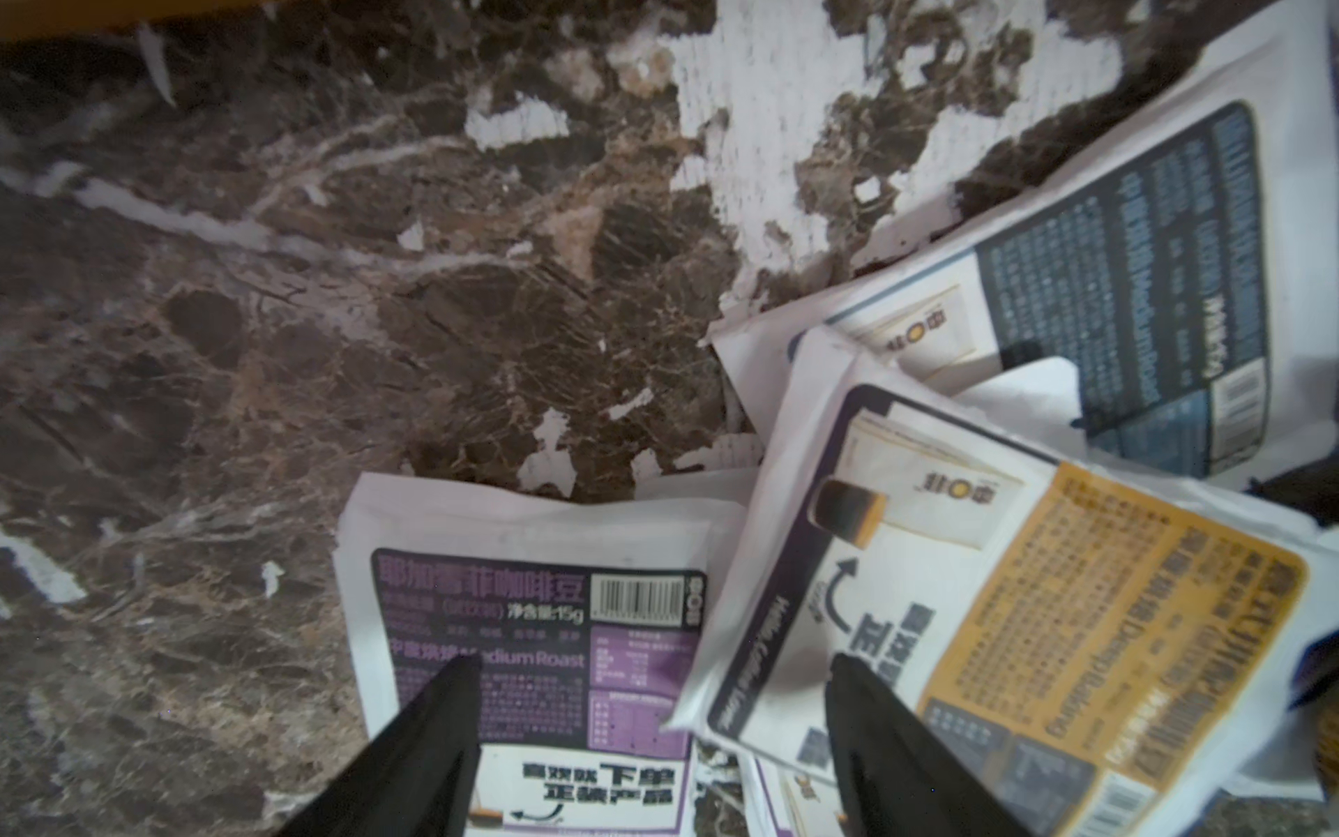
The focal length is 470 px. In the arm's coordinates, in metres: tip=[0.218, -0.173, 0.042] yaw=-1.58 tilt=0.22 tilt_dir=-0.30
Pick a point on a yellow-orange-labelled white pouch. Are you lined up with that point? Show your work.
Yellow-orange-labelled white pouch: pixel (1100, 631)
Going straight down, the gripper lands at: (648, 607)
Offset right in the image ≈ 0.095 m
Offset up in the image ≈ 0.007 m, ignoring height (the point only appears below the landing spot because of the viewpoint)
Image right, in the arm's axes = (cos(yaw), sin(yaw)) = (cos(-1.58), sin(-1.58)) = (-0.009, -1.000)
Image up, in the arm's axes = (-sin(yaw), cos(yaw)) = (1.000, -0.009)
Move = offset right × image right + offset up × image up = 0.095 × (-0.009, -1.000) + 0.007 × (1.000, -0.009) = (0.006, -0.095) m
Target = tip + move = (0.218, -0.173) + (0.006, -0.095) = (0.224, -0.268) m
Length of the move = √(0.006² + (-0.095)²) = 0.095 m
Lined up (within 0.02 m)? 0.095 ≥ 0.02, so no
